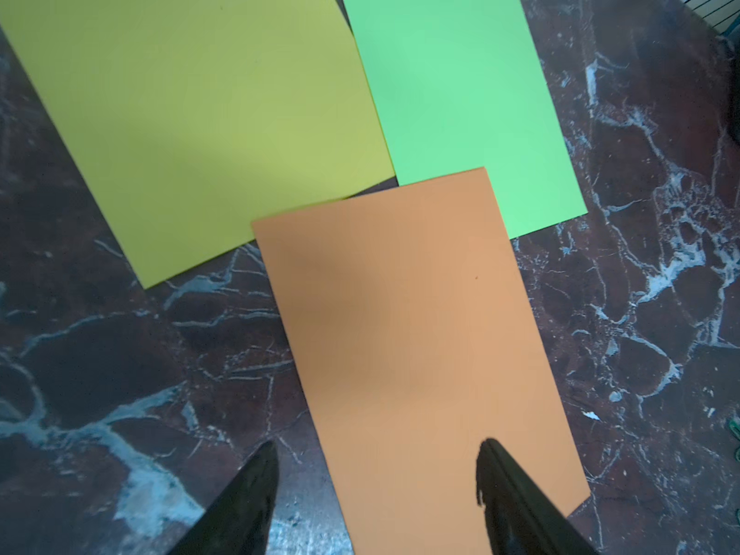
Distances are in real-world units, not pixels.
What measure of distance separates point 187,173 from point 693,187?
1.367 ft

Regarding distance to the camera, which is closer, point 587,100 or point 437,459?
point 437,459

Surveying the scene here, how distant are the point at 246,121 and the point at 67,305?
0.105 metres

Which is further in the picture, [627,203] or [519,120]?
[627,203]

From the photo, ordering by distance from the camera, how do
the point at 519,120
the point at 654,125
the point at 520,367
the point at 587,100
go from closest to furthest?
the point at 520,367, the point at 519,120, the point at 587,100, the point at 654,125

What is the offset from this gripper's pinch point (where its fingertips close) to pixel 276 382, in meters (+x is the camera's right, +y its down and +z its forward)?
(-0.046, -0.004, 0.050)

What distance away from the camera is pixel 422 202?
184mm

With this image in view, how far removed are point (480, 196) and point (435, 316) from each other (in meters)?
0.081

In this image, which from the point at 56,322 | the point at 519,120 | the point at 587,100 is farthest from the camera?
the point at 587,100

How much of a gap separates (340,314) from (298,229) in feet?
0.150

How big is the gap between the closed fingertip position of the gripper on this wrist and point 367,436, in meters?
0.065

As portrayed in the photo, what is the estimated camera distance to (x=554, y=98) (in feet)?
0.772

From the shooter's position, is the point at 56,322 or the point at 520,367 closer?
the point at 56,322

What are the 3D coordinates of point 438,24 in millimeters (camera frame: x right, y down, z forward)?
(46, -158, 205)

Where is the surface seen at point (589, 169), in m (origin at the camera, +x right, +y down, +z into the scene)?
(0.173, -0.079, 0.239)

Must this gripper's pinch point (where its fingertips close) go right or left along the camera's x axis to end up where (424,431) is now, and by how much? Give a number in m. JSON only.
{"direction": "right", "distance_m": 0.026}

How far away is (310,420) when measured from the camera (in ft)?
0.487

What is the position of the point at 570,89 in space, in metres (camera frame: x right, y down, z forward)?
(0.160, -0.140, 0.243)

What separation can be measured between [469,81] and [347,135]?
0.100 meters

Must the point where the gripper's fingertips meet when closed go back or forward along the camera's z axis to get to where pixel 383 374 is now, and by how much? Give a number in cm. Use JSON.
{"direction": "forward", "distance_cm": 6.7}

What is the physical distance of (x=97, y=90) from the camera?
0.136 meters

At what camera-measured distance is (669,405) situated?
0.772ft

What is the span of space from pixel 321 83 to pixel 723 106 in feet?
1.463

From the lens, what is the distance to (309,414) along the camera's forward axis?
0.149 meters

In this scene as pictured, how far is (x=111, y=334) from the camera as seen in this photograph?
0.128 meters

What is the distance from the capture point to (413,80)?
0.632ft

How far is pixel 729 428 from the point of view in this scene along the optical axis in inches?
10.11
